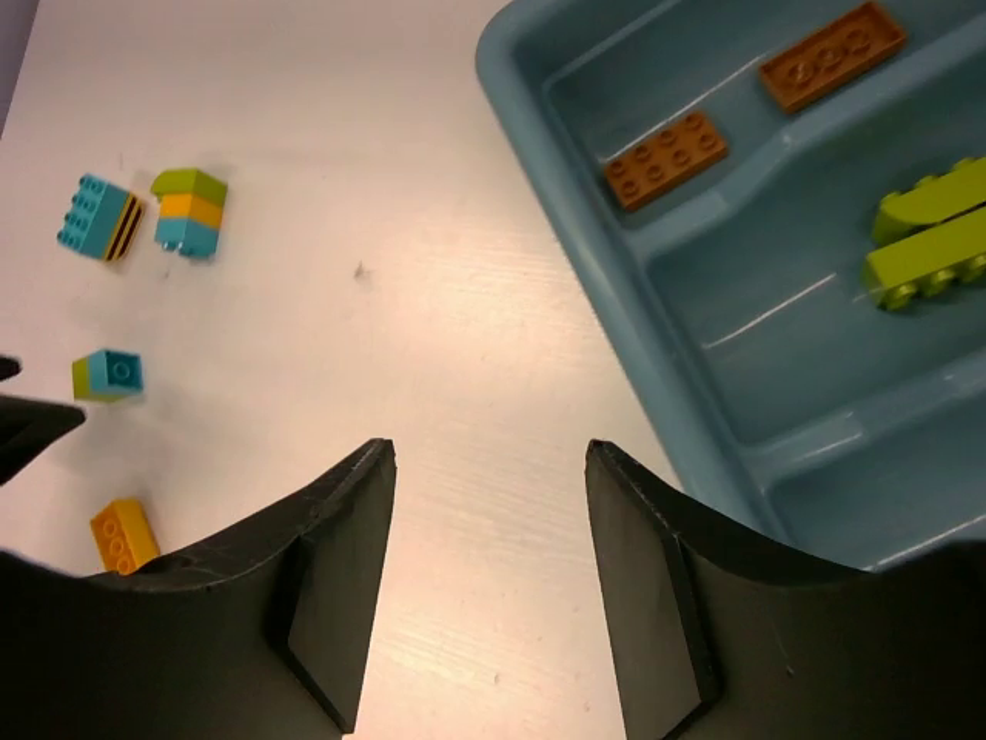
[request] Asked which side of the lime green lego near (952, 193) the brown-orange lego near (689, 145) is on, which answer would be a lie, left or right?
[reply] right
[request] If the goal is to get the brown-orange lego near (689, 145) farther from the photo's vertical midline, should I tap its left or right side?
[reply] left
